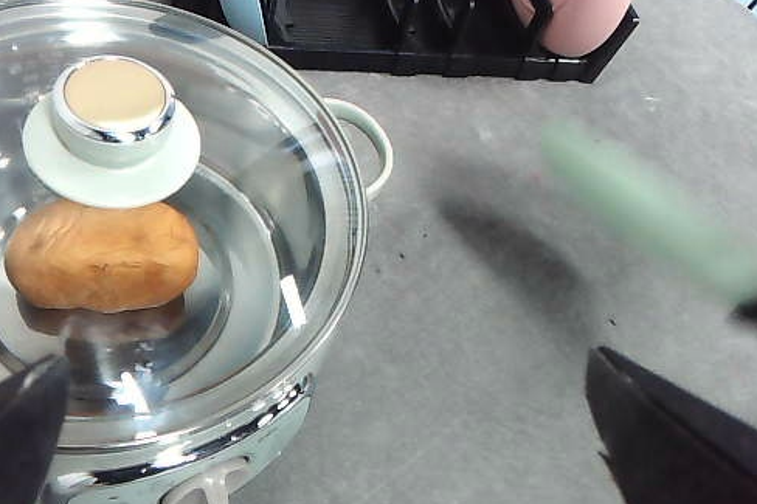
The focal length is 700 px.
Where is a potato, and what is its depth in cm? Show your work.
Pixel: (75, 255)
Edge pixels: (7, 254), (197, 260)
Size in pixels = sqrt((197 - 7)^2 + (260 - 254)^2) = 190 px
Physical size: about 9.2 cm
Depth = focal length * physical size / size in pixels = 700 * 9.2 / 190 = 33.9 cm
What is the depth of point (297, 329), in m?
0.32
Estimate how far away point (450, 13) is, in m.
0.67
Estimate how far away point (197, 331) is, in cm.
40.6
